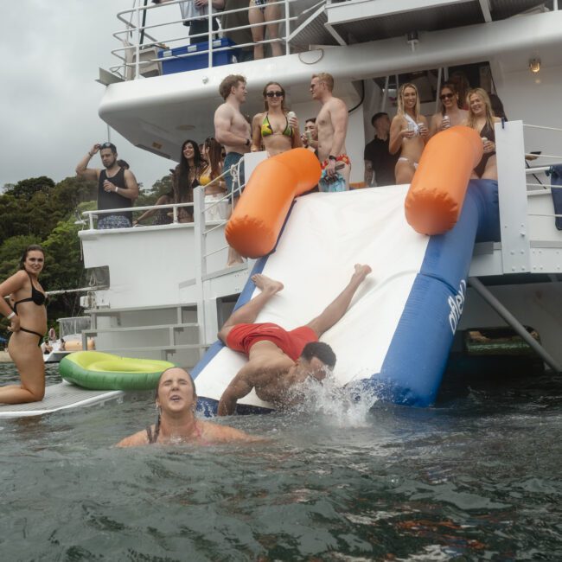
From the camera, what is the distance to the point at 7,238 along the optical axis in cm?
5047

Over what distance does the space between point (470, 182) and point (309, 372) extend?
9.12ft

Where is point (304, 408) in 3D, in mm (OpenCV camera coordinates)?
(162, 867, 5281)

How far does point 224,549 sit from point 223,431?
1.86 metres

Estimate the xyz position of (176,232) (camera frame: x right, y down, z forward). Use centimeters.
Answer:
(-137, -64, 1020)

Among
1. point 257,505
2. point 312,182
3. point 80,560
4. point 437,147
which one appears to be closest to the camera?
point 80,560

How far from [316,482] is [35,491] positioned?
1.30 metres

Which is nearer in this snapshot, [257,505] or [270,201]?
[257,505]

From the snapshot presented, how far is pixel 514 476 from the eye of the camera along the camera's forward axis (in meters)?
3.59

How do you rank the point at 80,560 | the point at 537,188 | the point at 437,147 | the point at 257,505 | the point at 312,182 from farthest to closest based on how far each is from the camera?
the point at 537,188
the point at 312,182
the point at 437,147
the point at 257,505
the point at 80,560

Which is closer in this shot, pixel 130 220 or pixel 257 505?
pixel 257 505

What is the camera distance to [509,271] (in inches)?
275

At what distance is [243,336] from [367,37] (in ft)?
18.1

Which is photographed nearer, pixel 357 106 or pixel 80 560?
pixel 80 560

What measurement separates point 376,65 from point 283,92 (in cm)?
217

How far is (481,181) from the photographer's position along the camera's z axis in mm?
7102

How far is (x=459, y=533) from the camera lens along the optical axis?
9.41 feet

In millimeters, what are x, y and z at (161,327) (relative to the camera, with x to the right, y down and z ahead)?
(-1361, 526, 8828)

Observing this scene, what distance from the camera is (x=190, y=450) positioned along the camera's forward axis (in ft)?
14.2

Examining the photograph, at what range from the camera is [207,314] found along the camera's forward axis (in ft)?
29.5

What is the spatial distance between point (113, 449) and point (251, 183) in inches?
132

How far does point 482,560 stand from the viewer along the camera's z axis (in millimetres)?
2623

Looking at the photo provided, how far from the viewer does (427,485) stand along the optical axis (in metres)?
3.46
